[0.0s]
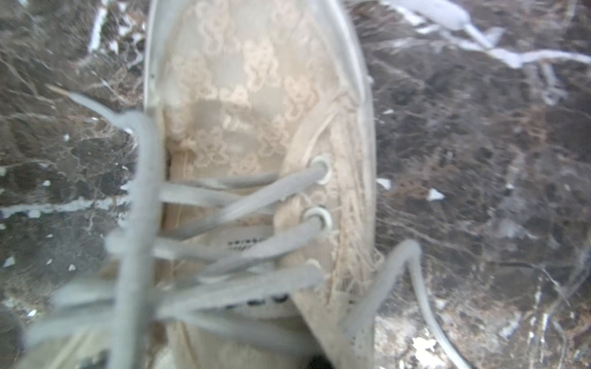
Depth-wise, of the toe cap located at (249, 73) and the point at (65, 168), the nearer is the toe cap located at (249, 73).
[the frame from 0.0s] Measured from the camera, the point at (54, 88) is 13.2 centimetres away.
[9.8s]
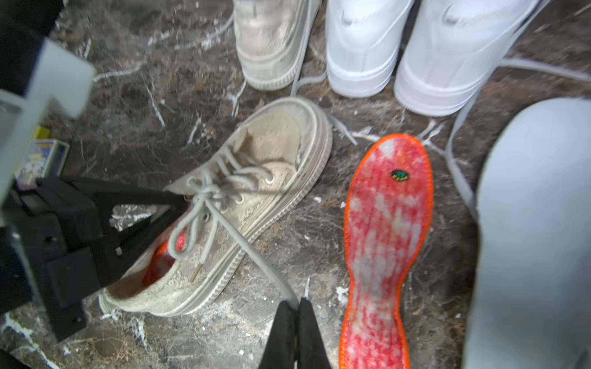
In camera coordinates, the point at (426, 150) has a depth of 21.5 centimetres.
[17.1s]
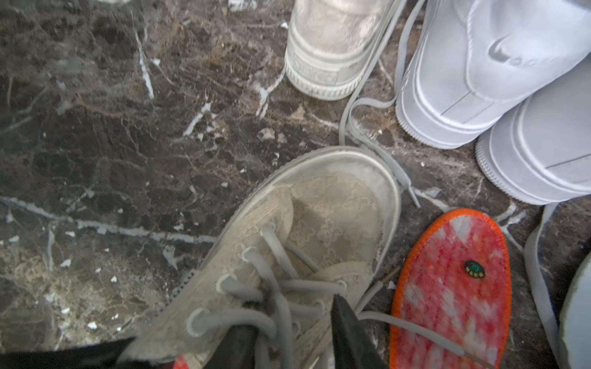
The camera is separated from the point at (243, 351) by 6.5 centimetres.
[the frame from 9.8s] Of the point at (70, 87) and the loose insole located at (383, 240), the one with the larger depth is the loose insole located at (383, 240).
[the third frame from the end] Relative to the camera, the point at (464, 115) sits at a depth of 11.3 centimetres.
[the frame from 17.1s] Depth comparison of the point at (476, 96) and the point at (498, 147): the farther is the point at (498, 147).
